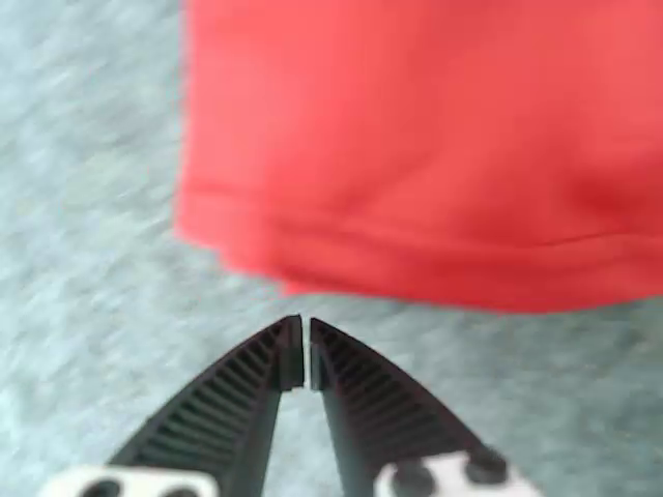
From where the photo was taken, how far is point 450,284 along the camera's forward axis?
14.2 cm

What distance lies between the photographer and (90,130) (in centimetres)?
15.0

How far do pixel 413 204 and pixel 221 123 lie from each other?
0.064 metres

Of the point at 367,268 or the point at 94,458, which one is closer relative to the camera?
the point at 367,268

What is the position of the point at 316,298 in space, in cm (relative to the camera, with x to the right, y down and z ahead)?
(-0.4, 1.6, 14.9)

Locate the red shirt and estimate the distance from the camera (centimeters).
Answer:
(435, 145), 13.6 centimeters

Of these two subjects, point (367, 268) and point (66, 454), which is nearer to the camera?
point (367, 268)

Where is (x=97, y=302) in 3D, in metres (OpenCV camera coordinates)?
(-0.078, 0.018, 0.158)

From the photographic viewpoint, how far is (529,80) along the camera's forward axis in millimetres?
132

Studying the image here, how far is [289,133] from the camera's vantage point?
0.143m

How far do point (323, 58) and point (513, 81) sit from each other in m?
0.055

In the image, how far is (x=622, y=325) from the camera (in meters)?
0.138

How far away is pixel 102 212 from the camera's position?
153mm

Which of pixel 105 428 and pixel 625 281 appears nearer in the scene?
pixel 625 281

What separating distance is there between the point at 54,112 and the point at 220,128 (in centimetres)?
5.5

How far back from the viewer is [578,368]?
0.141 m

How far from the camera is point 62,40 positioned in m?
0.147
